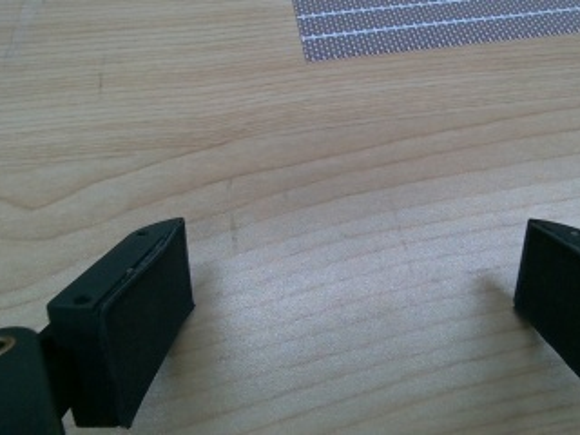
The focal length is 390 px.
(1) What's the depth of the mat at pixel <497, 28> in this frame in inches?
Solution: about 5.7 inches
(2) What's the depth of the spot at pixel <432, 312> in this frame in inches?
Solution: about 3.9 inches
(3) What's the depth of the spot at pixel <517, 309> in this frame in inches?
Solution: about 3.8 inches
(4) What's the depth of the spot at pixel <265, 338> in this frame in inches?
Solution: about 3.9 inches
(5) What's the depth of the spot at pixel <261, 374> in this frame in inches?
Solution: about 3.7 inches
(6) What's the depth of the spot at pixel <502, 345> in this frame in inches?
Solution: about 3.7 inches
